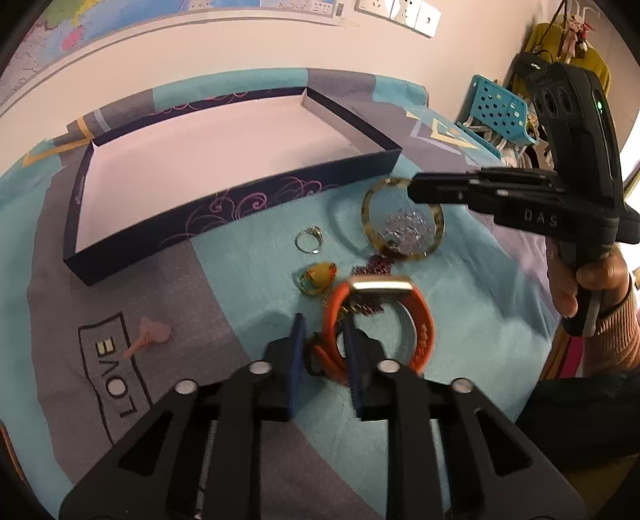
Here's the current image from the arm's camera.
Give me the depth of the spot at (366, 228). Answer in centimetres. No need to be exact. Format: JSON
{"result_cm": 18}
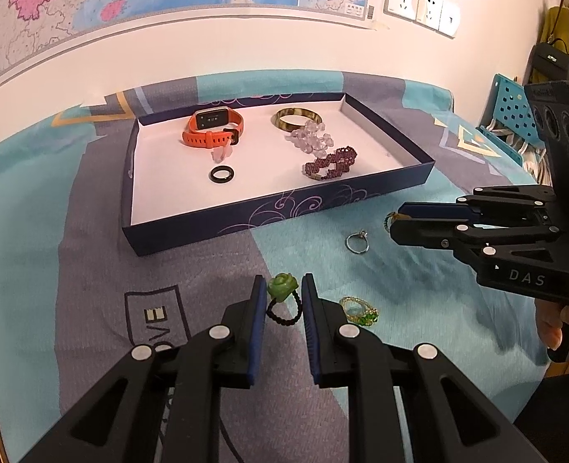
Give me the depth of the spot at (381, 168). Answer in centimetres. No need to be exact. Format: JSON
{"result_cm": 27}
